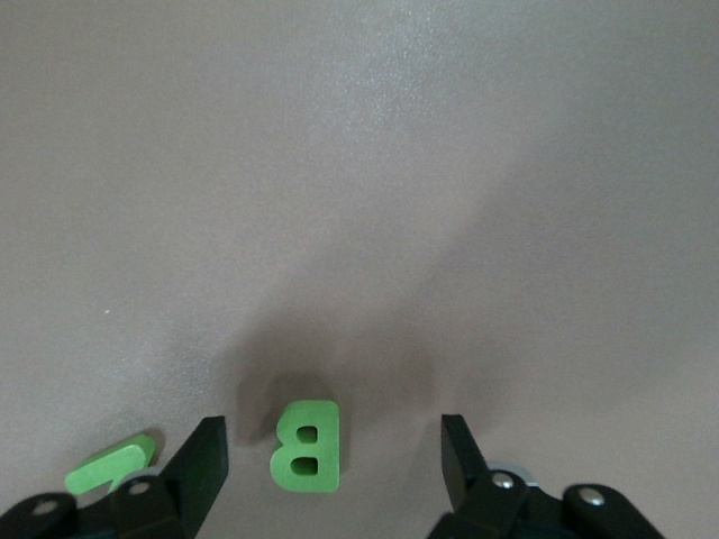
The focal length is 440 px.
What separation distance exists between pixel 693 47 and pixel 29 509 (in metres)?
0.237

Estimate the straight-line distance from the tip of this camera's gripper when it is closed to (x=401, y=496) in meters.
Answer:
0.037

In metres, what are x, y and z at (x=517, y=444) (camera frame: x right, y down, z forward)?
(0.058, 0.065, 0.162)

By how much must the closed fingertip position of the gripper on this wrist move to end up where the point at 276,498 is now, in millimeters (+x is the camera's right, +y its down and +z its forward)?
(-22, 27, 1)

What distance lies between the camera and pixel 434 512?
16.5cm

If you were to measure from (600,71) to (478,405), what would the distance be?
0.127 metres

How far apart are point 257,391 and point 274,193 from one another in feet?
0.239

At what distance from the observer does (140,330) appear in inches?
6.28

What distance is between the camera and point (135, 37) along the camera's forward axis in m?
0.150

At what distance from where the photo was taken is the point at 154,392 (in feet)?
0.530

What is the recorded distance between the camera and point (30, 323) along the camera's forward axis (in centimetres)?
15.9

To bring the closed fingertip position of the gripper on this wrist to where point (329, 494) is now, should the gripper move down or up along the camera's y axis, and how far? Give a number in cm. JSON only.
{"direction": "down", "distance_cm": 2.5}

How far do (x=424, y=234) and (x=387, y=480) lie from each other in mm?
94

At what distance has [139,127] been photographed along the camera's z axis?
0.153 m

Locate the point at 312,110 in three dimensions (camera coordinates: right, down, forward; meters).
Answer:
(-0.017, -0.056, 0.152)

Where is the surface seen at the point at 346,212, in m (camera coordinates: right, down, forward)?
(-0.006, -0.021, 0.155)

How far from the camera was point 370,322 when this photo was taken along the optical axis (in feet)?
0.521

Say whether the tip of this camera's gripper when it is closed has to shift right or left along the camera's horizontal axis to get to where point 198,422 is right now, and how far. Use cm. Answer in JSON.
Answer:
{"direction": "left", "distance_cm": 5.1}

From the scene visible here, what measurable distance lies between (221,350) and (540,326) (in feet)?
0.385

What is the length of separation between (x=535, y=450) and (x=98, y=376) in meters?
0.166

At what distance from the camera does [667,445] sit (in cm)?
16.2

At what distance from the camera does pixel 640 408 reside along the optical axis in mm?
161
